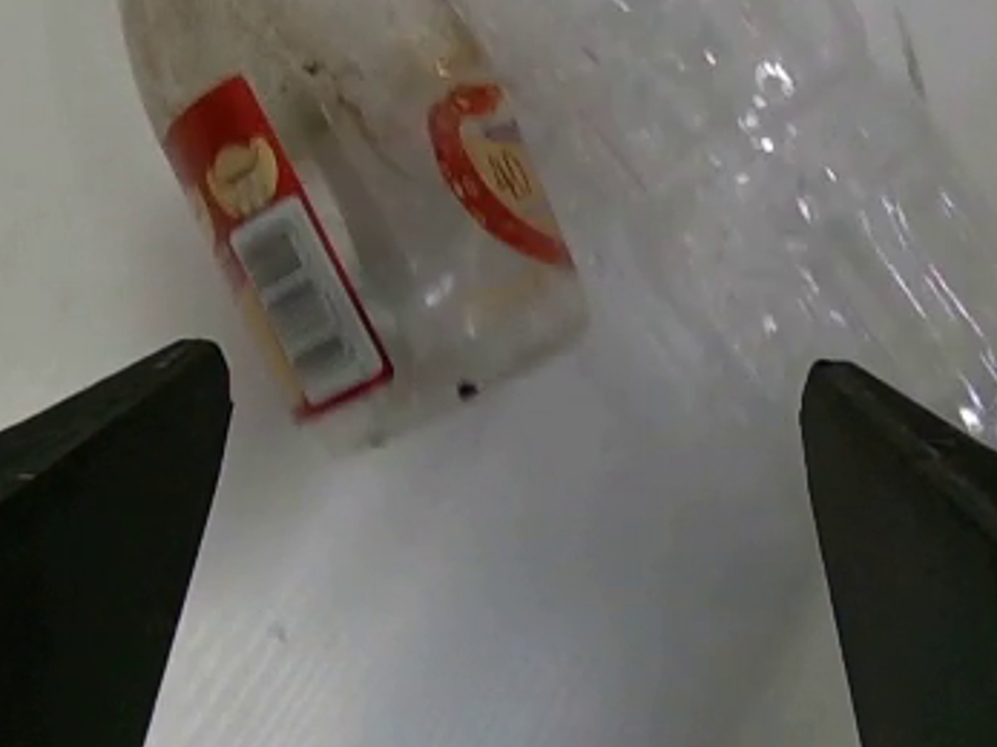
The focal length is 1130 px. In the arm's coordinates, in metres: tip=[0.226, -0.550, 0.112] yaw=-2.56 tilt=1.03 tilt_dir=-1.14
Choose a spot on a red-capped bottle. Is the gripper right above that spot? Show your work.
Red-capped bottle: pixel (314, 99)
Where the gripper would land: (460, 382)
Offset right in the image ≈ -0.025 m
Offset up in the image ≈ 0.045 m
Image right, in the arm's axes = (cos(yaw), sin(yaw)) = (cos(-2.56), sin(-2.56)) = (-0.836, -0.549)
Image up, in the arm's axes = (-sin(yaw), cos(yaw)) = (0.549, -0.836)
Move = offset right * image right + offset up * image up = -0.025 * (-0.836, -0.549) + 0.045 * (0.549, -0.836) = (0.046, -0.024) m
Target = tip + move = (0.226, -0.550) + (0.046, -0.024) = (0.272, -0.574) m
Length of the move = sqrt(0.046^2 + (-0.024)^2) = 0.052 m
Lined up (within 0.02 m)? 0.052 >= 0.02, so no
